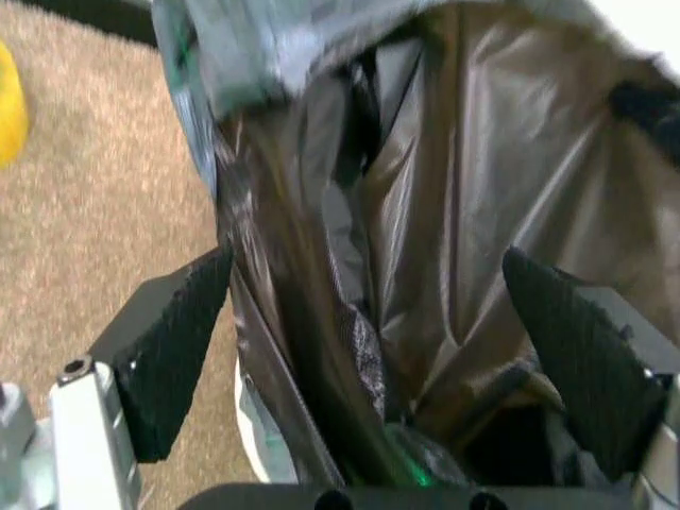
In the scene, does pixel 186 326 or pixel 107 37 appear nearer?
pixel 186 326

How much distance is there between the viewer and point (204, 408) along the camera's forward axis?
12.78 inches

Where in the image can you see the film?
(425, 243)

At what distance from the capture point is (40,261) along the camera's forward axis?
1.010 ft

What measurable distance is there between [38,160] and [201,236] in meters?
0.157

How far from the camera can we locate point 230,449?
323 mm

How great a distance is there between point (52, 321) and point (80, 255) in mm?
50

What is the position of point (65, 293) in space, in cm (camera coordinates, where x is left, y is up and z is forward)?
(24.7, -2.5, 30.9)

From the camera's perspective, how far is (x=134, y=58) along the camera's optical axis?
41.5 centimetres

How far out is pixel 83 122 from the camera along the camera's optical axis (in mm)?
363

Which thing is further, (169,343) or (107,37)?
(107,37)

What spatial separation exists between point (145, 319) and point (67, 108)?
390 mm

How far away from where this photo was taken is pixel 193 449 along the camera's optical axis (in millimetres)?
312

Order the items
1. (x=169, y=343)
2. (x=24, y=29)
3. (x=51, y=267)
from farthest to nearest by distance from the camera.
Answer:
(x=24, y=29), (x=51, y=267), (x=169, y=343)

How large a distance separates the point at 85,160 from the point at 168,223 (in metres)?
0.092

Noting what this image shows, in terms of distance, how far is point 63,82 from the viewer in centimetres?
36.8

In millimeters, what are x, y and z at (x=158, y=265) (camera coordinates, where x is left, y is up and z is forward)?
(185, -6, 354)

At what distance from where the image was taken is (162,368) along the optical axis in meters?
0.081
